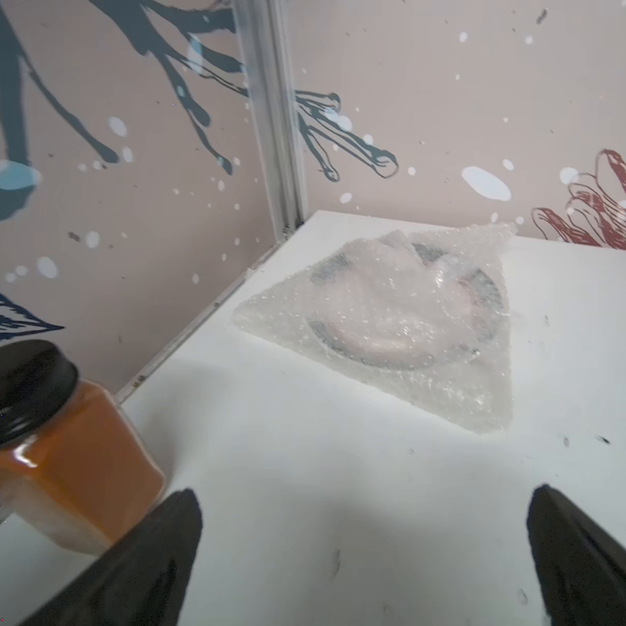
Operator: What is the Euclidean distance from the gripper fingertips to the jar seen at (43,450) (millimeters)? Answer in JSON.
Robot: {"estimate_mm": 136}
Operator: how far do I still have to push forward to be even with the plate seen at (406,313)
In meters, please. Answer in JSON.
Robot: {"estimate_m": 0.227}
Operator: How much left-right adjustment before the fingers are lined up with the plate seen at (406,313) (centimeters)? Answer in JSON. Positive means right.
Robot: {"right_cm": 4.1}
